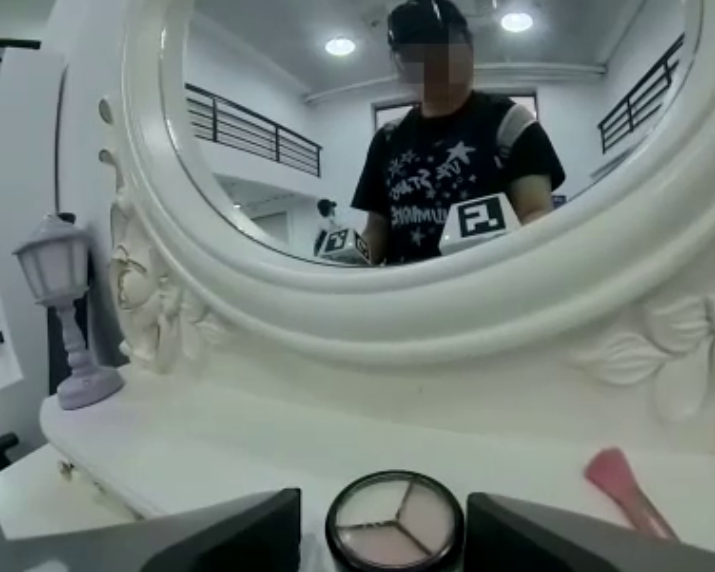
Q: The pink brush at (630, 491) closer than 3 cm to the lens? True or false?
A: False
Q: camera to the round black eyeshadow compact at (396, 542) distance pls
Report lengths in centimetres. Number only.
A: 6.6
Q: What's the distance to pixel (375, 540) from the camera position? Report lengths in centimetres. Number only.
A: 6.8
Q: closest to cam between pixel (632, 247) and pixel (145, 320)?
A: pixel (632, 247)
Q: Is pixel (139, 242) nearer to the camera than pixel (432, 352), or the other way round?
A: pixel (432, 352)
